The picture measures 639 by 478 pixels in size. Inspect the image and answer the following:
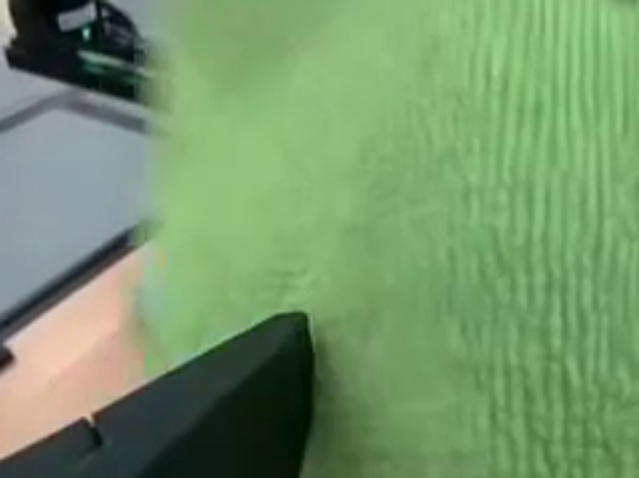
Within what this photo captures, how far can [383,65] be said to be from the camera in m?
0.10

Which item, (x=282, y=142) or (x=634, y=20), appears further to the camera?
(x=282, y=142)

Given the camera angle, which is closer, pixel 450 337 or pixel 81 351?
pixel 450 337

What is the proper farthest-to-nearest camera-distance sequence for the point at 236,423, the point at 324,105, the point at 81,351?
1. the point at 81,351
2. the point at 324,105
3. the point at 236,423

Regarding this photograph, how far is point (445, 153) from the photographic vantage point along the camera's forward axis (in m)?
0.09

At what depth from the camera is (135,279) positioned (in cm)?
54.0

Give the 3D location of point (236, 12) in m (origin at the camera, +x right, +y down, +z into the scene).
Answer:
(-0.011, -0.032, 0.125)

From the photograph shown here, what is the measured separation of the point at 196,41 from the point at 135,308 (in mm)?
400

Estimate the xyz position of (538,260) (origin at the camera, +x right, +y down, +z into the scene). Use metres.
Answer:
(0.023, 0.002, 0.087)

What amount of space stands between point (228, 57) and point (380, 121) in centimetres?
3.6

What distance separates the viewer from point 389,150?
97 millimetres

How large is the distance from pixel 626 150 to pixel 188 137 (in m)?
0.07

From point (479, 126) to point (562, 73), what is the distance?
0.01 meters

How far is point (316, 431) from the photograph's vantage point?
0.10 metres

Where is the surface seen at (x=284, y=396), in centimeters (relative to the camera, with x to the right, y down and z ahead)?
(-0.3, 1.7, 9.7)

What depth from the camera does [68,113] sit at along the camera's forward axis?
8.789 feet

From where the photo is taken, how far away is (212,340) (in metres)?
0.12

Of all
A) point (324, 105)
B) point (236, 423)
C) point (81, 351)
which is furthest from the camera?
point (81, 351)

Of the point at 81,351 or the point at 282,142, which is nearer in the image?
the point at 282,142

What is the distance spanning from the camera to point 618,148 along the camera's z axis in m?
0.09

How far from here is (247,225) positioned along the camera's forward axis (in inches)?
4.61

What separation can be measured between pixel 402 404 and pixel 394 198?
22 millimetres
